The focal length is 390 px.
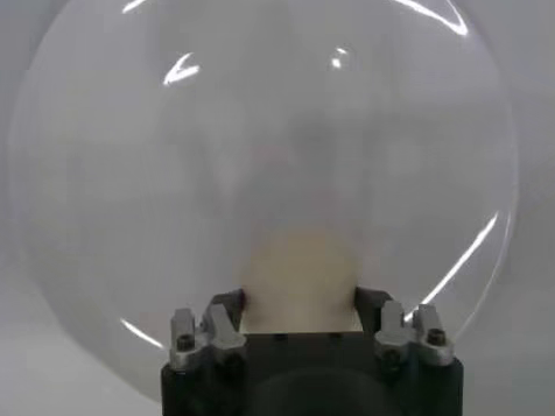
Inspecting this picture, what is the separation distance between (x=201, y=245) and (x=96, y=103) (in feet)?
0.373

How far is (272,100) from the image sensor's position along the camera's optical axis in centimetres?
26.3

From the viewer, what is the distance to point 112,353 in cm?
24.1

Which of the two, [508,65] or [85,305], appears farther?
[508,65]

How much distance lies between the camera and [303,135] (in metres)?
0.263

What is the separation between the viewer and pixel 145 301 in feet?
0.824

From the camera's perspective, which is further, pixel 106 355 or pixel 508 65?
pixel 508 65

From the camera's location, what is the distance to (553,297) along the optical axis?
261mm

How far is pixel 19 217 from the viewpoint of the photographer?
23.9 centimetres

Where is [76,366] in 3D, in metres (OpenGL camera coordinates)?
(-0.133, -0.105, -0.255)

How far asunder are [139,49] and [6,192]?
0.132 meters

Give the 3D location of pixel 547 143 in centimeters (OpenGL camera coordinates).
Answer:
(19.6, 4.7, -27.0)

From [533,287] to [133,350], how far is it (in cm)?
27.4

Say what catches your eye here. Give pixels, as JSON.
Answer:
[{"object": "baozi", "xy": [300, 279]}]

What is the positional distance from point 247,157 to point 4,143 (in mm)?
166

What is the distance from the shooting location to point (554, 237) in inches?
10.44

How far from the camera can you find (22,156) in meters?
0.240
